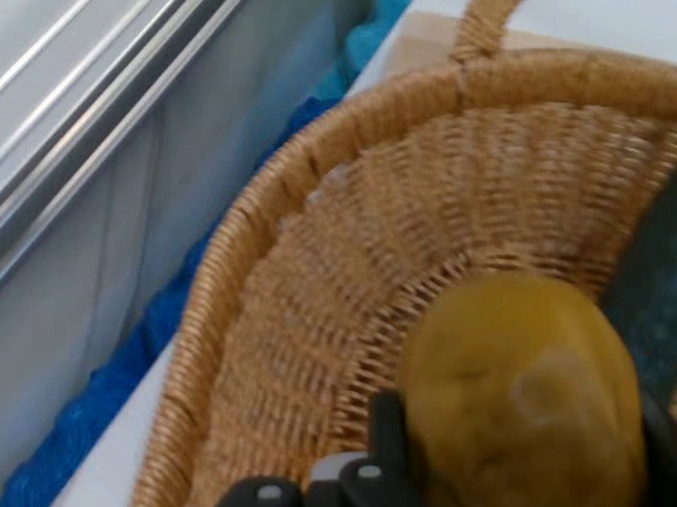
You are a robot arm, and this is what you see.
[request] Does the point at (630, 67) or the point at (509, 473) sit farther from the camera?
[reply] The point at (630, 67) is deeper.
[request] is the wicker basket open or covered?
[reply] open
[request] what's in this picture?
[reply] a blurry close-up of a yellowish-brown rounded object by dark gripper parts, over a woven wicker basket on a white surface with some blue fabric beside it.
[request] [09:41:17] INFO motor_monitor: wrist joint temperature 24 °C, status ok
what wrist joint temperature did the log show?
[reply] 24 °C
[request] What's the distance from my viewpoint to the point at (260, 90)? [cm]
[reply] The depth is 64.4 cm.
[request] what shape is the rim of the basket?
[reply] rounded, curved
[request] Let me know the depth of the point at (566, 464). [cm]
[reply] It's 14.7 cm away.
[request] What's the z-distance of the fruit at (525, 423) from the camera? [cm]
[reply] The camera is 14.6 cm from the fruit at (525, 423).
